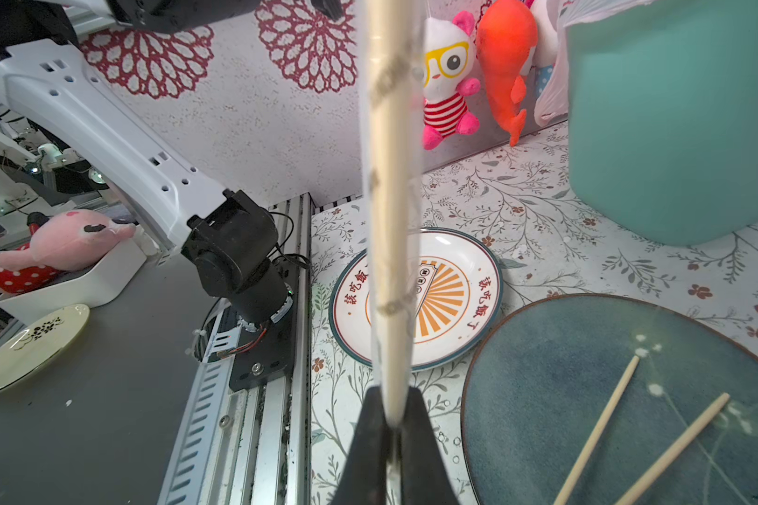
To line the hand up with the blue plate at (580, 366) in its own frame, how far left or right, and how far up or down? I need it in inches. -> 6.0 in to the right and 4.8 in down
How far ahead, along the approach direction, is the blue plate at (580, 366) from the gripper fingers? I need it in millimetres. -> 123 mm
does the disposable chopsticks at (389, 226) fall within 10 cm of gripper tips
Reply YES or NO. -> YES
